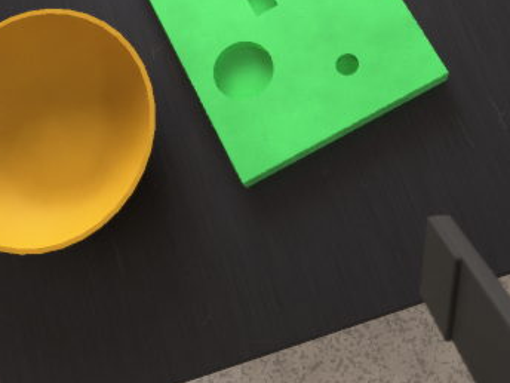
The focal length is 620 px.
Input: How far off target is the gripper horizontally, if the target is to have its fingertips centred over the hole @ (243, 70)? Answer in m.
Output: 0.13 m
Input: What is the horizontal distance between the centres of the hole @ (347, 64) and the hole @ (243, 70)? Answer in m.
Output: 0.06 m
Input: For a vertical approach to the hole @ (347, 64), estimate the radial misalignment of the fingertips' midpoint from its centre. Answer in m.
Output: 0.13 m
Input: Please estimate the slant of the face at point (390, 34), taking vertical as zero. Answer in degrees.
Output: 90 deg
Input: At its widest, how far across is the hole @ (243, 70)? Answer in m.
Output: 0.04 m
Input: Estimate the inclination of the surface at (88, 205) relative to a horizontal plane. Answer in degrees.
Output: 35 deg
